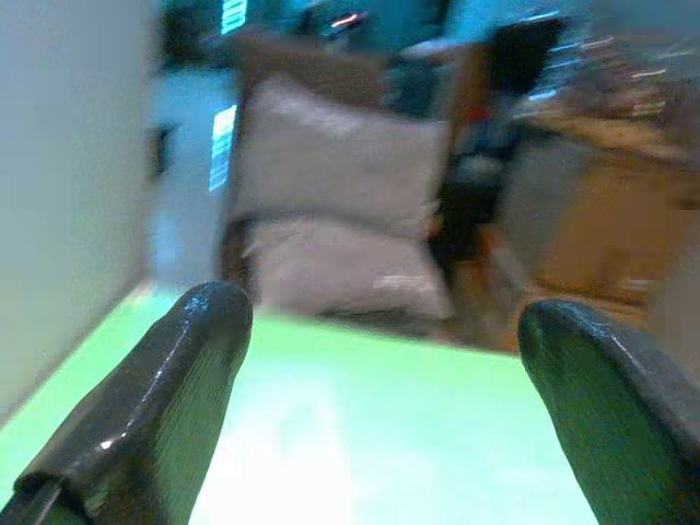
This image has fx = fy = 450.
Q: How far is pixel (351, 206) from me, looking through this camera?
A) 87.8 cm
B) 23.2 cm
C) 45.1 cm
A: A) 87.8 cm
Q: What distance is there between pixel (643, 371) and pixel (665, 392)? I need it in centimeters.
A: 0.5 cm
Q: is pixel (407, 475) closer than 20 cm to the camera
A) Yes
B) No
A: B) No
Q: Estimate the camera's range to pixel (313, 426).
A) 25.3 cm
B) 43.9 cm
A: B) 43.9 cm
